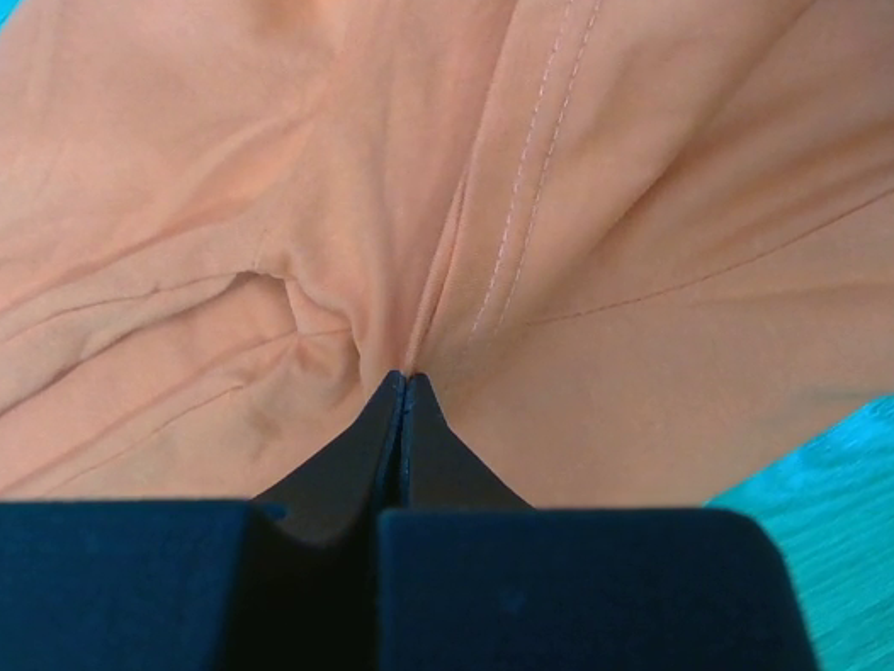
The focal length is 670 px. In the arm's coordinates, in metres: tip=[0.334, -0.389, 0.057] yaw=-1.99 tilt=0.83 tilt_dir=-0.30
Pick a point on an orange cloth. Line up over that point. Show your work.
Orange cloth: at (612, 160)
Spot straight below the gripper: (423, 371)
Error right in the picture ≈ 0.047 m
Error up in the picture ≈ 0.052 m
Picture right, in the arm's axes = (cos(yaw), sin(yaw)) = (cos(-1.99), sin(-1.99)) = (-0.407, -0.913)
Picture up, in the arm's axes = (-sin(yaw), cos(yaw)) = (0.913, -0.407)
Move = error right × picture right + error up × picture up = 0.047 × (-0.407, -0.913) + 0.052 × (0.913, -0.407) = (0.028, -0.064) m
Goal = tip + move = (0.334, -0.389) + (0.028, -0.064) = (0.362, -0.453) m
Distance to move = √(0.028² + (-0.064)²) = 0.070 m
Lined up before the move (within 0.02 m)? 0.070 ≥ 0.02, so no
